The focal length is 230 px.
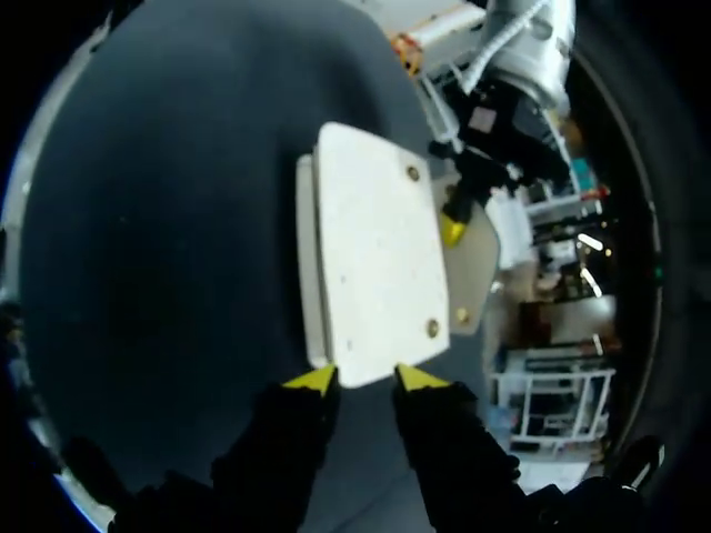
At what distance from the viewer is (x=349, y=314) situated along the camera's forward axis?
0.153 metres

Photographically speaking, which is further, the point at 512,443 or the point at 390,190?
the point at 512,443

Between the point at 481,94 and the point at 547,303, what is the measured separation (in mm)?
4436

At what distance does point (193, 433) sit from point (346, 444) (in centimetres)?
15.3

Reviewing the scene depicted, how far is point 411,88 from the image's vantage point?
0.457 m

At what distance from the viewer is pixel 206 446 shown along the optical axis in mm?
112

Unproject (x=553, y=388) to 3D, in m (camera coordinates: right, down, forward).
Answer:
(2.454, 1.465, 2.127)

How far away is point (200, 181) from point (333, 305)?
14.5 centimetres

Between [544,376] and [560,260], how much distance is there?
225.9cm

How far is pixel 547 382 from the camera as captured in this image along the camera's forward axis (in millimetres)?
2213

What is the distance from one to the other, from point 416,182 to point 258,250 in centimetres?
15.8

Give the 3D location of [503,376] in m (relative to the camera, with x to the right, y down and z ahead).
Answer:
(1.866, 1.370, 2.636)

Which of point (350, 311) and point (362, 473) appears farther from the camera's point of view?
point (362, 473)

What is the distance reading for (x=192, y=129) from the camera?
13.3 centimetres

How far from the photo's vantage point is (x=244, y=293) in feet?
0.536

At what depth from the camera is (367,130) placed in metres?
0.296

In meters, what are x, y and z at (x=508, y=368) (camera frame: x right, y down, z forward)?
(1.980, 1.284, 2.721)

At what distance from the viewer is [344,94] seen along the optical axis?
0.904 feet

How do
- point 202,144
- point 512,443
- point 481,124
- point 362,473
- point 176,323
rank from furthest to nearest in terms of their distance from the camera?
1. point 512,443
2. point 362,473
3. point 481,124
4. point 202,144
5. point 176,323

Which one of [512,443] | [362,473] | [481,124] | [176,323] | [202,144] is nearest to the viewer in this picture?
[176,323]

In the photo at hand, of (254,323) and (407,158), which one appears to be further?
(407,158)

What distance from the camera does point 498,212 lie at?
57.53 inches

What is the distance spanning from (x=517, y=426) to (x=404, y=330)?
3946mm
